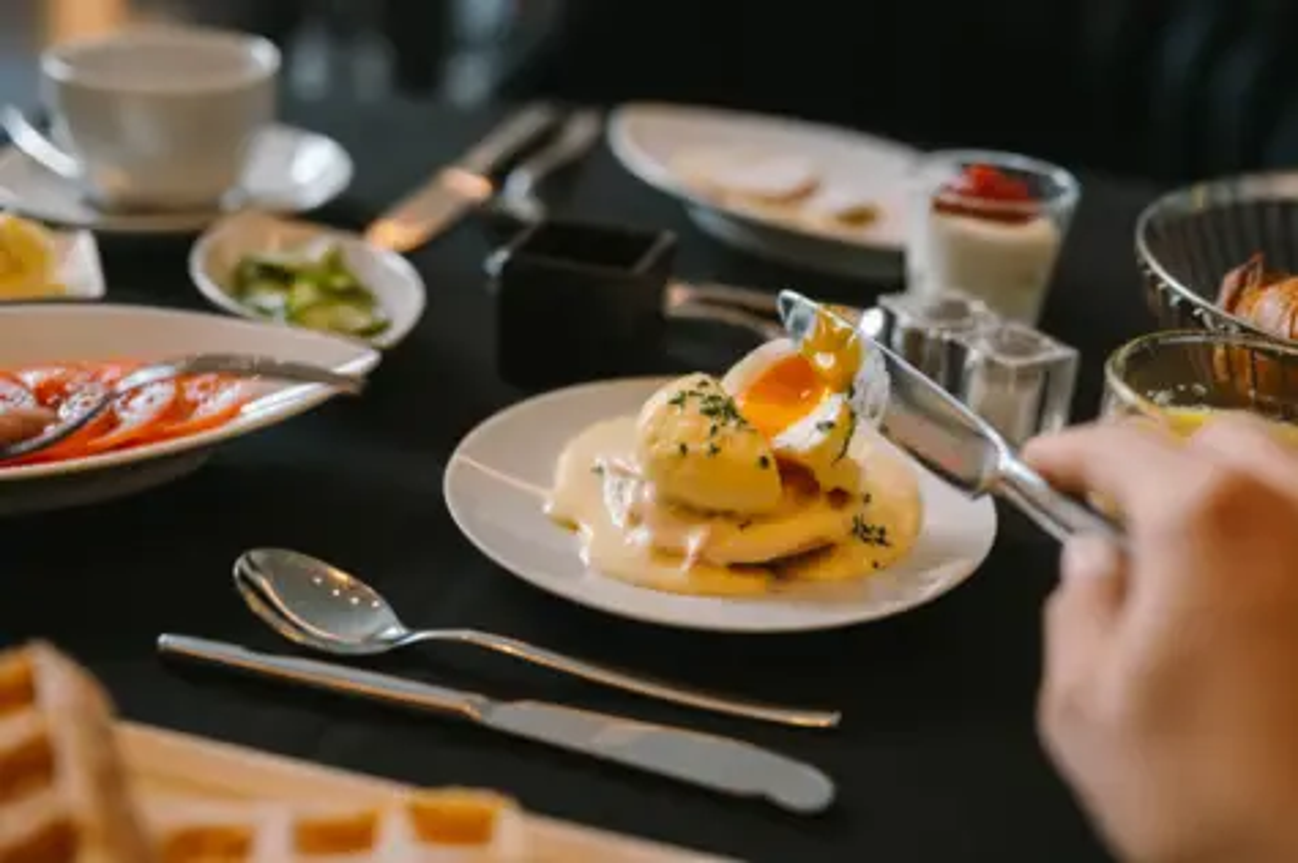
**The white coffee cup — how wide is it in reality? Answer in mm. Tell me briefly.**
Somewhere near 93 mm.

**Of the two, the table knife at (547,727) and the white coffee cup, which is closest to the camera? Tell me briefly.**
Looks like the table knife.

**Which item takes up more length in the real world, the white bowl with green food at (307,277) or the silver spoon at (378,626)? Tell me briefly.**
The silver spoon is bigger.

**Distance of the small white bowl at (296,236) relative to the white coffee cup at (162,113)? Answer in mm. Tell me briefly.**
Approximately 77 mm.

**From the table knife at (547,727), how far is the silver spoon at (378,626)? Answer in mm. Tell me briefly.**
73 mm or so.

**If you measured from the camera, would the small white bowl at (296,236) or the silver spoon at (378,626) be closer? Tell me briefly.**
The silver spoon is the nearer one.

